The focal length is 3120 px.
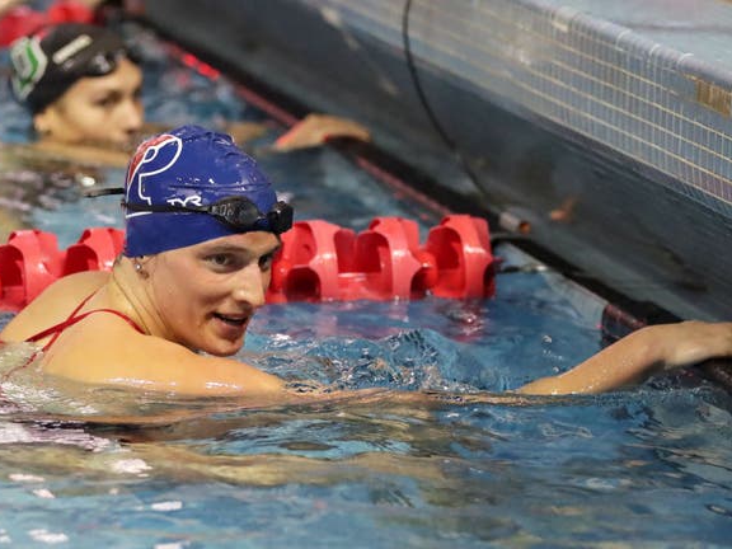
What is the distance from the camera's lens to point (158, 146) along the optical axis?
737 centimetres

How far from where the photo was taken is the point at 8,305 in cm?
991

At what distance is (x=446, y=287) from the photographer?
34.1 feet

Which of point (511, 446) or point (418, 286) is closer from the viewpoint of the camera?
point (511, 446)

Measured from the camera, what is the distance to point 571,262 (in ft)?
36.2

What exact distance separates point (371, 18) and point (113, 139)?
4.24ft

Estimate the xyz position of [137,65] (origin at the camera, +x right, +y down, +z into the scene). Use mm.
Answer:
(-1003, -919, 13728)

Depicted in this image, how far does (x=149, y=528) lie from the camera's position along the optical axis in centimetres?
634

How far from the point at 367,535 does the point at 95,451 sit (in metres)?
0.89

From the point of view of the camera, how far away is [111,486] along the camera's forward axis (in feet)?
21.7

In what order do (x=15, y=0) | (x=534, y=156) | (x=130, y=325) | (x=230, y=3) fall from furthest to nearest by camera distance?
(x=230, y=3) > (x=15, y=0) > (x=534, y=156) > (x=130, y=325)

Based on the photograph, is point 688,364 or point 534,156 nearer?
point 688,364

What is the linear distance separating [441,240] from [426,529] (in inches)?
167

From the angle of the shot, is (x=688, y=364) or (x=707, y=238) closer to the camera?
(x=688, y=364)

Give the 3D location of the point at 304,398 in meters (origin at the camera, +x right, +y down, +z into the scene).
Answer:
(-0.15, 0.29, 7.41)

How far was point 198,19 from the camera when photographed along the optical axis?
64.7 feet

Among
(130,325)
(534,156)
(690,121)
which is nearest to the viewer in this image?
(130,325)

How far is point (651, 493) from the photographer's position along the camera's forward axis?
270 inches

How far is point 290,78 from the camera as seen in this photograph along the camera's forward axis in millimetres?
16998

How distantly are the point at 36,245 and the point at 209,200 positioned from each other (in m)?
2.99

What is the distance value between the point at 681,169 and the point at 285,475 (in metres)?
2.72

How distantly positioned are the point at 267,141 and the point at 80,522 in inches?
330

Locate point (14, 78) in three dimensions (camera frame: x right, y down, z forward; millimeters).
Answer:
(-1548, -865, 13756)
